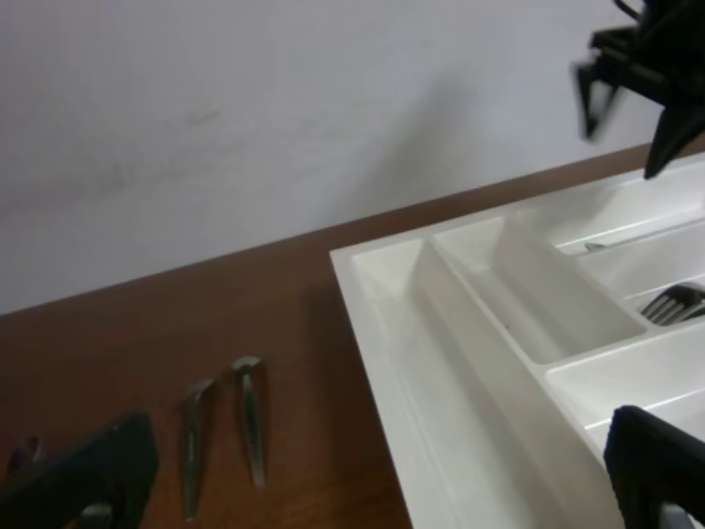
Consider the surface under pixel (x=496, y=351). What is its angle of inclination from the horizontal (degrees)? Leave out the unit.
77
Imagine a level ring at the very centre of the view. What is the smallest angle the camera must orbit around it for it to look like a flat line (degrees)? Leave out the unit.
28
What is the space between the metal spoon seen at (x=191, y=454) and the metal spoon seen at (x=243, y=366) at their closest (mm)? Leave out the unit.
18
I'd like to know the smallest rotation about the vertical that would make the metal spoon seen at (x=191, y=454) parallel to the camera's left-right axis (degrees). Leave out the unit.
80
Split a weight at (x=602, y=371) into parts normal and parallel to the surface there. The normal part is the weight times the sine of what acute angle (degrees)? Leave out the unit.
8
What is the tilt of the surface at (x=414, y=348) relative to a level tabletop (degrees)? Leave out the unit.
1
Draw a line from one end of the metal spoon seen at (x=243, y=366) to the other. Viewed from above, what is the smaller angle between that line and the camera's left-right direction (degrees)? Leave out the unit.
80
